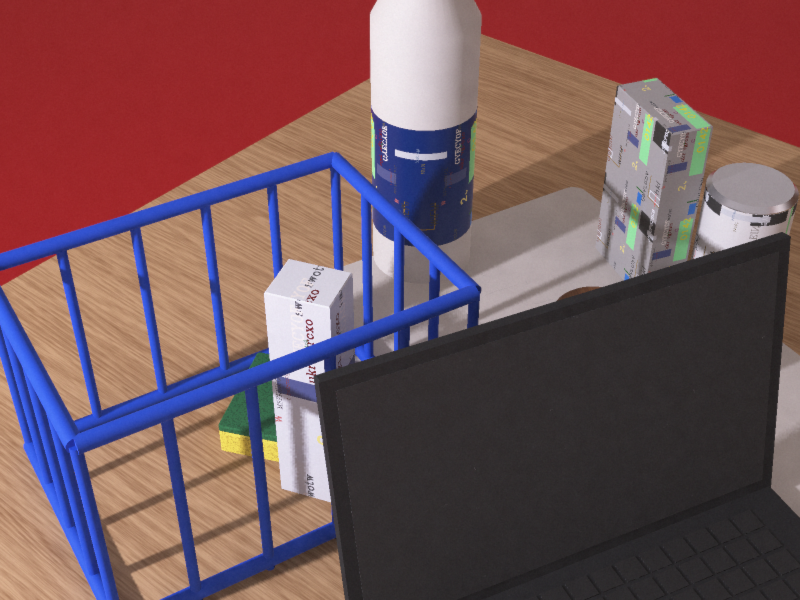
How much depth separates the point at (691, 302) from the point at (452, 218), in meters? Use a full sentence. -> From the viewpoint, the point at (452, 218) is farther than the point at (691, 302) by approximately 0.270m.
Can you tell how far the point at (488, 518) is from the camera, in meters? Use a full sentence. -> The point at (488, 518) has a depth from the camera of 0.722m.
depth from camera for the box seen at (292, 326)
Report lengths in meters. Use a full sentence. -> Along the camera's viewing axis, the box seen at (292, 326) is 0.735m out.
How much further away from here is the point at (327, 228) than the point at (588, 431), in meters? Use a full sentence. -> Taking the point at (588, 431) as the reference, the point at (327, 228) is farther away by 0.364m.
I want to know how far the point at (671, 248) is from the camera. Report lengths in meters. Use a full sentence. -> The point at (671, 248) appears at a camera distance of 0.978m.
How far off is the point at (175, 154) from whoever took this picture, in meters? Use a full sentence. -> The z-distance from the camera to the point at (175, 154) is 2.829m.
